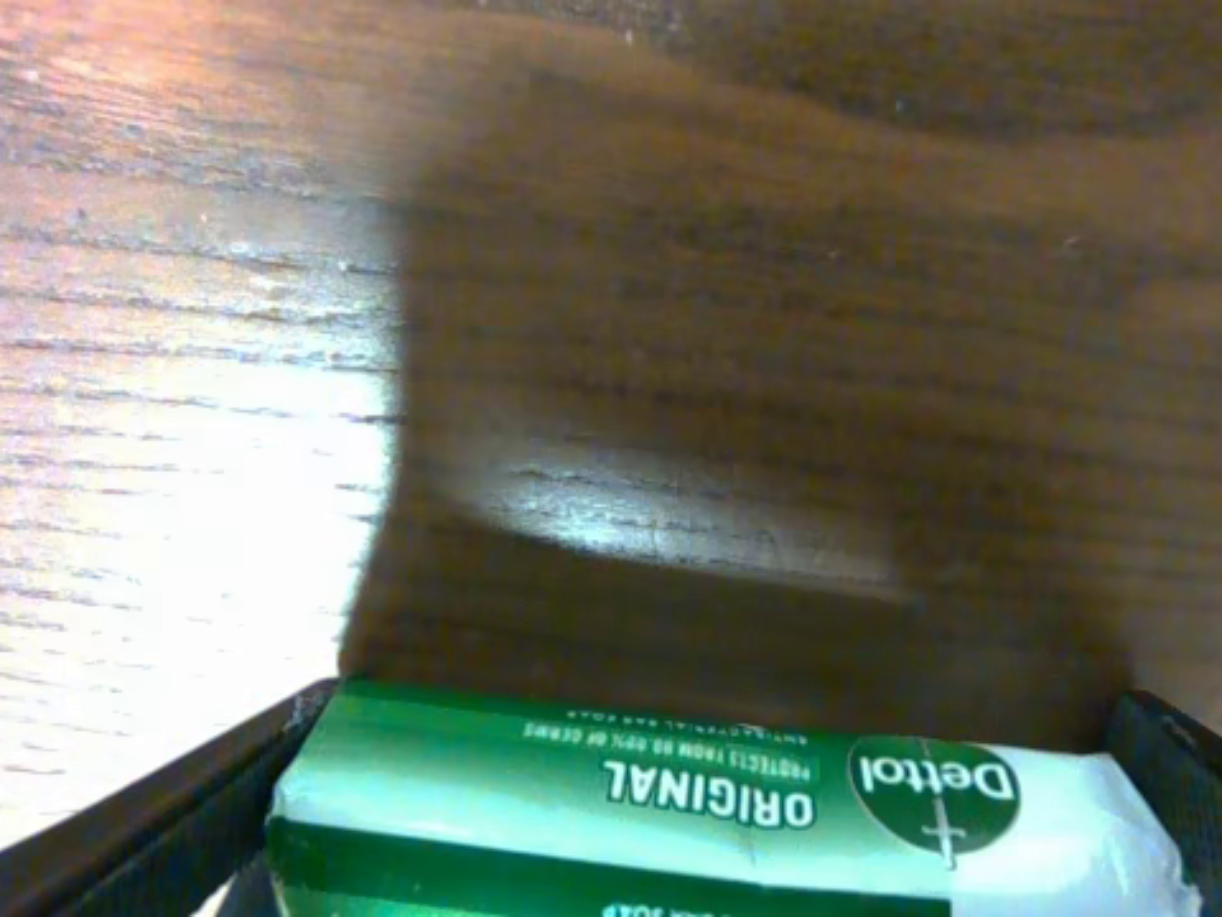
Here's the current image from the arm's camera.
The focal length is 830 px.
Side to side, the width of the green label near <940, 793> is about fifteen millimetres.
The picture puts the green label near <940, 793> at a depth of seventy-seven millimetres.
